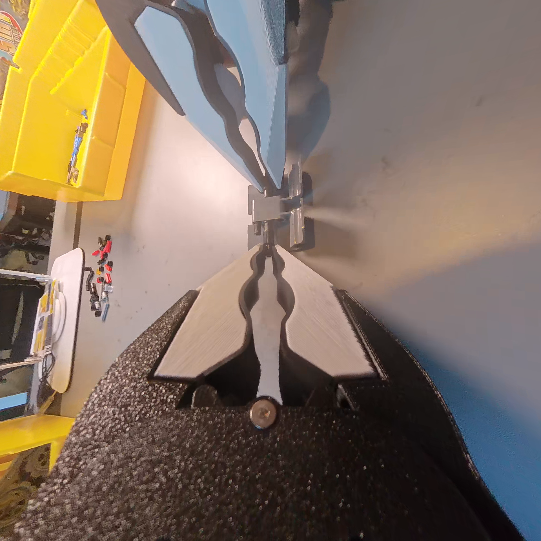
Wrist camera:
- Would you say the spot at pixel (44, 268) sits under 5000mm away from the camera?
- Yes.
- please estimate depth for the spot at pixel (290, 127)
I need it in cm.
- Maybe 16.4cm.
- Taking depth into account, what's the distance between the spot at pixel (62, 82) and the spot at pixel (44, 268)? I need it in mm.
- Approximately 3705mm.
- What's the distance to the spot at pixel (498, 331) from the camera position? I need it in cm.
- Depth: 9.2cm.
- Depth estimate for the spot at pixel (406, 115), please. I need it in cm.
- The depth is 12.1cm.
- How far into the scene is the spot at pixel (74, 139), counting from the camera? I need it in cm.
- I'd estimate 45.4cm.
